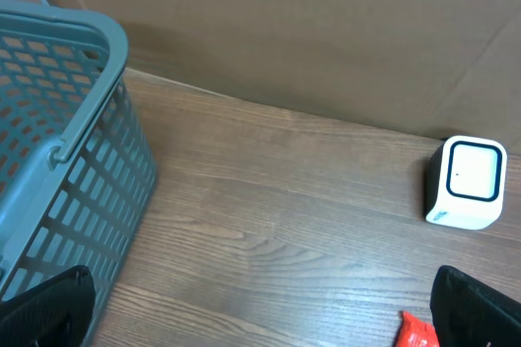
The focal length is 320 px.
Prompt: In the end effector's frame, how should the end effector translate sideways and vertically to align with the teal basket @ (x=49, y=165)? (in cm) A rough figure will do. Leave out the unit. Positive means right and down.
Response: (-18, 5)

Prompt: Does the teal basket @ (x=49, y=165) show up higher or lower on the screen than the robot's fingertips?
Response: higher

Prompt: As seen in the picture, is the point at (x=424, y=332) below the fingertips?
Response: yes

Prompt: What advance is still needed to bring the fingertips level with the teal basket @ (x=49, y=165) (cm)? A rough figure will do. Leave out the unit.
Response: 18

